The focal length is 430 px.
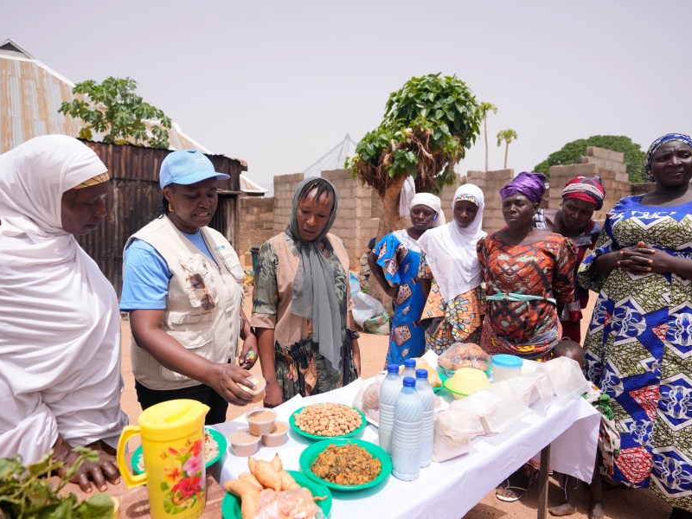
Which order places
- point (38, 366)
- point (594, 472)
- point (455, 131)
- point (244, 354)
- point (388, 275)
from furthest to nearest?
point (455, 131) > point (388, 275) > point (594, 472) > point (244, 354) > point (38, 366)

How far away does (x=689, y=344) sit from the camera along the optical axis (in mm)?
2371

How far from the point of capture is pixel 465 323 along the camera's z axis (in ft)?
10.3

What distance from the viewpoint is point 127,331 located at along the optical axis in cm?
697

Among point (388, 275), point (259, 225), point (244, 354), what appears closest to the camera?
point (244, 354)

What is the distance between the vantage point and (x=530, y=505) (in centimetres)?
286

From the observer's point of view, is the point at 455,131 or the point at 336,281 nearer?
the point at 336,281

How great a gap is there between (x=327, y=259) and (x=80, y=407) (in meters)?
1.33

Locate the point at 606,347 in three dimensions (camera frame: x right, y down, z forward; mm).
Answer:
(1610, 542, 2640)

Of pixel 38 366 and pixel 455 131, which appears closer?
pixel 38 366

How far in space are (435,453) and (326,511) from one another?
51 cm

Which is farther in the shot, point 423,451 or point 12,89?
point 12,89

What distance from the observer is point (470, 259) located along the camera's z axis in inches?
128

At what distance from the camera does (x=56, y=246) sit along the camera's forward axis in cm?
152

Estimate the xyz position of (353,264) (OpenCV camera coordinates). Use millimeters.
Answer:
(195, 123, 11141)

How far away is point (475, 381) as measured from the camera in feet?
6.74

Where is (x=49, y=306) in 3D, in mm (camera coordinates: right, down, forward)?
(-1009, 160, 1453)

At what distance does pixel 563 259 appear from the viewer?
8.89 ft

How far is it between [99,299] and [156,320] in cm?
22

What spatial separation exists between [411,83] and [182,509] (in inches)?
235

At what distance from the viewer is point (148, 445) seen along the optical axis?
1.10m

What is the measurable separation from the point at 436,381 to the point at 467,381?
0.15 m

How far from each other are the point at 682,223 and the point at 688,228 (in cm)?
4
